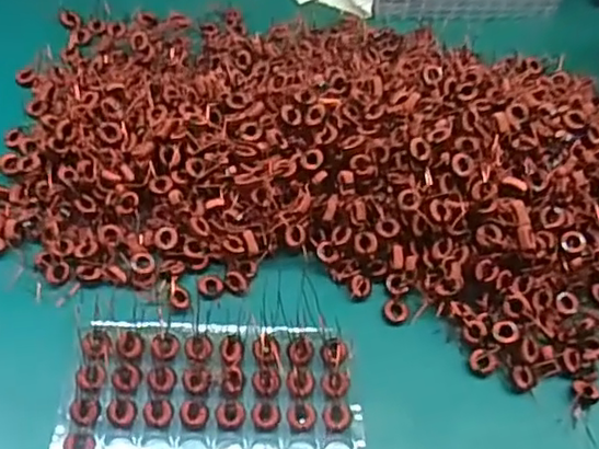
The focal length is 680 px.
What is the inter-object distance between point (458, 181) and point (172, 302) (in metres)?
0.325

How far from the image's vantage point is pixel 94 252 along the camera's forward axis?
71.7cm

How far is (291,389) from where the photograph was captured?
656 millimetres

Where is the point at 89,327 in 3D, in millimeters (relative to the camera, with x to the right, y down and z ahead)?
(-207, 102, 659)

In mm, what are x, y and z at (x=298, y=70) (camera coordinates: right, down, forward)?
(-2, -193, 858)

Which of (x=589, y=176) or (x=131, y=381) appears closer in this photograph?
(x=131, y=381)

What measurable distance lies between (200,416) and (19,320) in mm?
212

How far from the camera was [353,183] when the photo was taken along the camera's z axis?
72.7 cm

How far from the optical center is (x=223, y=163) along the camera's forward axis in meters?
0.745

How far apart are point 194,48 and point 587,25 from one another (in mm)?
607

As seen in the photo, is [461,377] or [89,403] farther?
[461,377]

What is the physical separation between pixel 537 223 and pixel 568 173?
0.067m

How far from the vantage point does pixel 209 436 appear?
0.626 metres

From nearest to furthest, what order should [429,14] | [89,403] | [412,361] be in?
[89,403], [412,361], [429,14]

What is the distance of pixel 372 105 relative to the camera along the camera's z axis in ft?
2.488

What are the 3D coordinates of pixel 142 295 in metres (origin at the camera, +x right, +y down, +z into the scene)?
(-0.166, 0.075, 0.710)

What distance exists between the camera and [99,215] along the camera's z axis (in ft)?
2.404

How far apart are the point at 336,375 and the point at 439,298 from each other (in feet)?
0.467

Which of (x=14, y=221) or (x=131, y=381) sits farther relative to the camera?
(x=14, y=221)

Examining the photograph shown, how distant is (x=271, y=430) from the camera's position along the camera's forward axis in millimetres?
634

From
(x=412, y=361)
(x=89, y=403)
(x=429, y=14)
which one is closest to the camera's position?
(x=89, y=403)

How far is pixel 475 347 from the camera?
27.74 inches

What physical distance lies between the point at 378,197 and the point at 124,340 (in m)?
0.305
